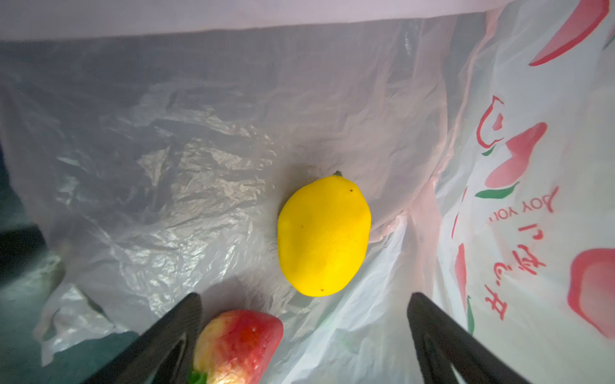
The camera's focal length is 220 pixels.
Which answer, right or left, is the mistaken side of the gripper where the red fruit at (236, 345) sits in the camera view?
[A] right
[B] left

[A]

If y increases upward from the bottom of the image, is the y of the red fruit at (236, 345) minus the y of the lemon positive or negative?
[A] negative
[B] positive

[A]

